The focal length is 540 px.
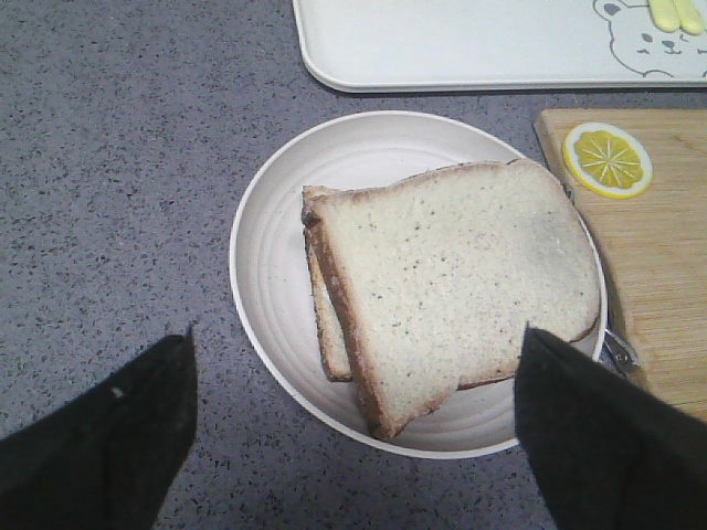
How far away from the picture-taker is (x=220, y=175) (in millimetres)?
322

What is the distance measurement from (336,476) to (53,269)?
0.570ft

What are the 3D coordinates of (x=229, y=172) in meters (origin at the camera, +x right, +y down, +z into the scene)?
(-0.075, -0.040, 0.324)

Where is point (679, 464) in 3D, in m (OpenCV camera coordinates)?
(0.039, 0.027, 0.066)

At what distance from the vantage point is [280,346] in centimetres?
26.6

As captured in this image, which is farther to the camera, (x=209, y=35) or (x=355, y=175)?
(x=209, y=35)

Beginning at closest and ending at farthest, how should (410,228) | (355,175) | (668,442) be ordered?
(668,442), (410,228), (355,175)

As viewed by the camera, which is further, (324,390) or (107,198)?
(107,198)

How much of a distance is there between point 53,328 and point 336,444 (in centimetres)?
14.7

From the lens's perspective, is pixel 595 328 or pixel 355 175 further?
pixel 355 175

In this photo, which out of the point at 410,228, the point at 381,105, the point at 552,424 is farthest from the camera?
the point at 381,105

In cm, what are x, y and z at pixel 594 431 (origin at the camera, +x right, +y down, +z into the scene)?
(3.6, 2.8, 8.1)

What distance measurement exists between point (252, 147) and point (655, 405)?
0.291 m

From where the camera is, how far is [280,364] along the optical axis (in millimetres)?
253

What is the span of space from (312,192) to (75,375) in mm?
147

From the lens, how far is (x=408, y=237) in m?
0.256

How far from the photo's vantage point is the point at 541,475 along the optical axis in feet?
0.314

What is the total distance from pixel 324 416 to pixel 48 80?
26.8 cm

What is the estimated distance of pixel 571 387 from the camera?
87 mm

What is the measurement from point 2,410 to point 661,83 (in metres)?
0.478

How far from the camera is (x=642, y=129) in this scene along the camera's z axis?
37.3cm

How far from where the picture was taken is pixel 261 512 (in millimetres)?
238

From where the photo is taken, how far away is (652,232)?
331 mm
